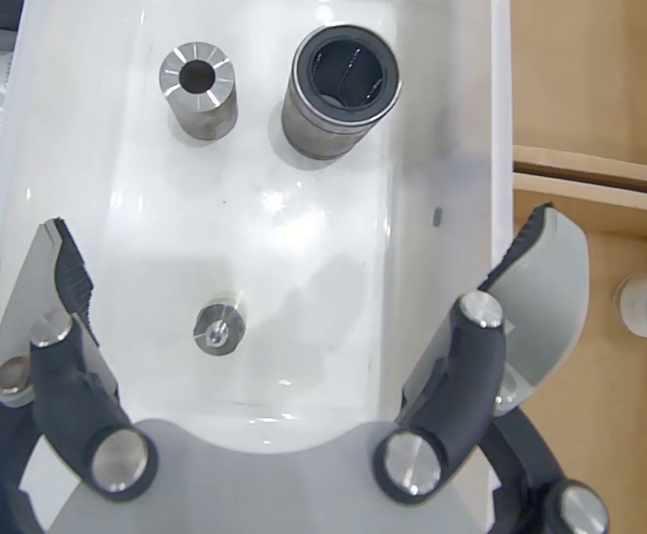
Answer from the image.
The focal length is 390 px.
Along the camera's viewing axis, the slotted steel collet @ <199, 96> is 175 millimetres out.
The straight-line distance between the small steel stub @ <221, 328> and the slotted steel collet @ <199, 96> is 112 millimetres.
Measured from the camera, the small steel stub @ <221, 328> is 184 millimetres away.
